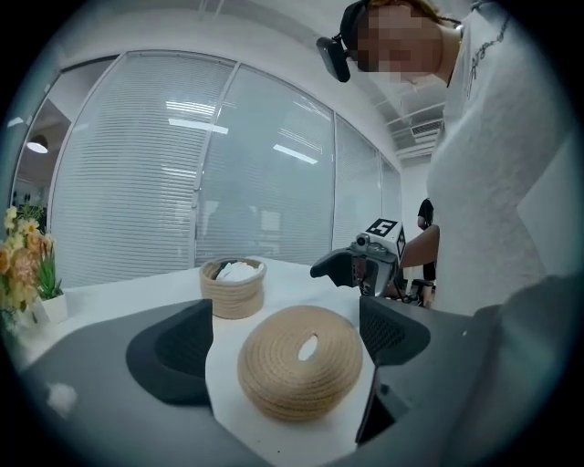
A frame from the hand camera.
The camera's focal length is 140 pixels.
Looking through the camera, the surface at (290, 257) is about 40in away.
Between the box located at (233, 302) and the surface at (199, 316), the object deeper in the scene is the box located at (233, 302).
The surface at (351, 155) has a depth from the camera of 56in.
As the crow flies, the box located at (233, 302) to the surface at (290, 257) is 32in.
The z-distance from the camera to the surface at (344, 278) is 12in.
